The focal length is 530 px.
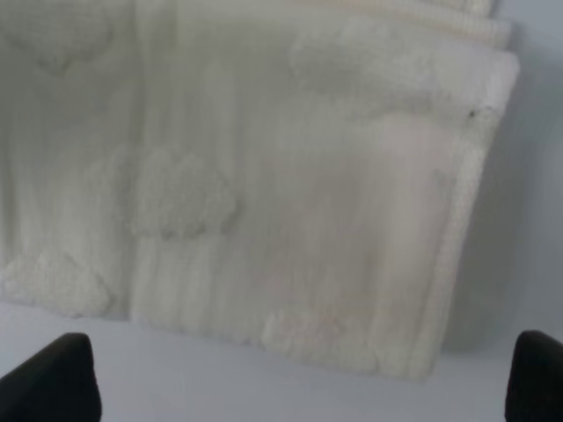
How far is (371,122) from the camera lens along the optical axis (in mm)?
162

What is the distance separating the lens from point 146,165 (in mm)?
181

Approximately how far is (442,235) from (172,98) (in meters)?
0.095

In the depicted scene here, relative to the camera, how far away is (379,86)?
0.519 ft

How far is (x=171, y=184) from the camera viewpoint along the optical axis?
0.181m

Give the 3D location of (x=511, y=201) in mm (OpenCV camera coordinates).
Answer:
(69, -3, 164)

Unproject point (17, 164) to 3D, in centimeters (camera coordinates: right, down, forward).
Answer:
(-9.3, -1.6, 18.9)

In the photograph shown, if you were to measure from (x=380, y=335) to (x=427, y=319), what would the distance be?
0.016 m

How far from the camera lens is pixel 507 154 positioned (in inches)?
6.28

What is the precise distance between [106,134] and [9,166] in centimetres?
4.0

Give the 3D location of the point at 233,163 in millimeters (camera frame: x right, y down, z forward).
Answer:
(-16, -16, 175)

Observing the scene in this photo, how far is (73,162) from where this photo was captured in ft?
0.610

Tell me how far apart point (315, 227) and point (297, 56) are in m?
0.054

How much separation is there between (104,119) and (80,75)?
0.015 metres

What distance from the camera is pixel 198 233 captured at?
185 millimetres

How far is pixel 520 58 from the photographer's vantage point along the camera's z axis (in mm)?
150

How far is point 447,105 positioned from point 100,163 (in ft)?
0.374

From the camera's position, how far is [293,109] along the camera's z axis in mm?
165
